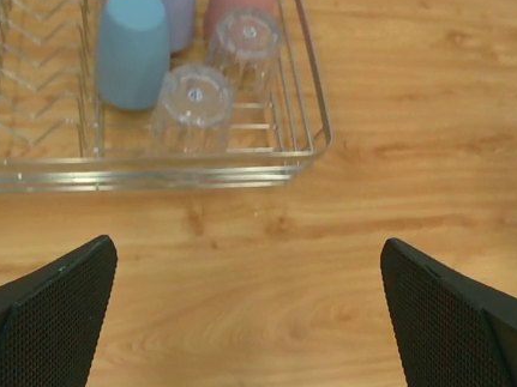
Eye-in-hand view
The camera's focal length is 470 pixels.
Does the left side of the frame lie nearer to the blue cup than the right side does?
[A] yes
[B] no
[A] yes
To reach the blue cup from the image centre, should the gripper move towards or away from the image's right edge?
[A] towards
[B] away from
[B] away from
